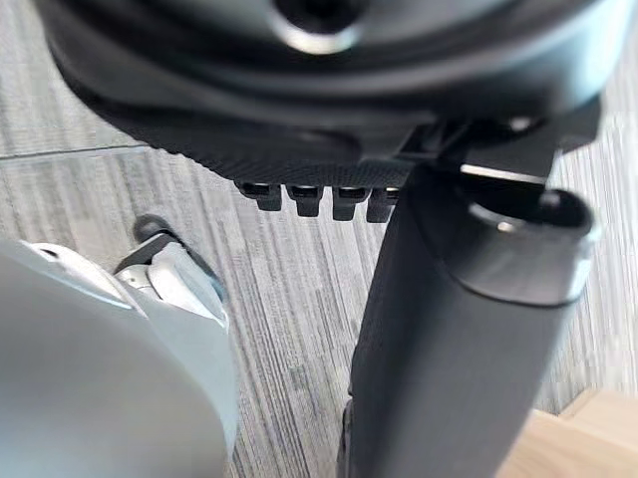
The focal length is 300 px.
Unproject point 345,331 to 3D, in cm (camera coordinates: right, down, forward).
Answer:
(3.3, 17.2, 67.0)

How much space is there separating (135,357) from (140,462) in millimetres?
38

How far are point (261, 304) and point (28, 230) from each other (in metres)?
0.36

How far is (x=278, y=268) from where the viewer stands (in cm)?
59.4

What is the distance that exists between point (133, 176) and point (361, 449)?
54.9 cm

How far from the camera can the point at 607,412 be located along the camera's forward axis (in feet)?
3.29

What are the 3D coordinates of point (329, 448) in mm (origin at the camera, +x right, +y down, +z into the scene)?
(-3, 423, 650)

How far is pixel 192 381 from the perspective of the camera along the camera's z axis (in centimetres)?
14.9

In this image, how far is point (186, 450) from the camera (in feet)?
0.44

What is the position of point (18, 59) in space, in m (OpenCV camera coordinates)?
(-0.447, -0.281, 0.409)

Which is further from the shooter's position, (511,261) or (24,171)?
(24,171)

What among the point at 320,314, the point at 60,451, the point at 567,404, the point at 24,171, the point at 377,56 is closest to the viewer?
the point at 377,56

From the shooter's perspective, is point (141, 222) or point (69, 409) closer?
point (69, 409)

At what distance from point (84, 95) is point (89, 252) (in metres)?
0.52

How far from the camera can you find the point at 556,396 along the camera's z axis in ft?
3.52

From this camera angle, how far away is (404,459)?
0.197 ft

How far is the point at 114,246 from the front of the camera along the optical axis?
0.47 meters

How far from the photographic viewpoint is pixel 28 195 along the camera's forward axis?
16.45 inches

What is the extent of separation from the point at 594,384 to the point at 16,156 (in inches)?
73.39

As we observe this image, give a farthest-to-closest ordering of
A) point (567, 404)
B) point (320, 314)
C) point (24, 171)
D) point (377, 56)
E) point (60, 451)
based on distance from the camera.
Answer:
1. point (567, 404)
2. point (320, 314)
3. point (24, 171)
4. point (60, 451)
5. point (377, 56)

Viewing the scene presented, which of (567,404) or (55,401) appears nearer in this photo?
(55,401)

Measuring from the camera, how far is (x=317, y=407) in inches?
25.08

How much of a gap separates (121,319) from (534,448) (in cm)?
76.1
